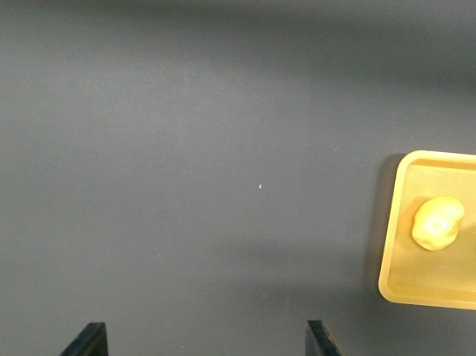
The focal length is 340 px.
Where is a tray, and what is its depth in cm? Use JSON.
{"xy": [457, 276], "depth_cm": 61.1}
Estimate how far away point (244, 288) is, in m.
0.629
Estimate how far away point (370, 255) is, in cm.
61.2
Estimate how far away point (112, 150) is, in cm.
59.2
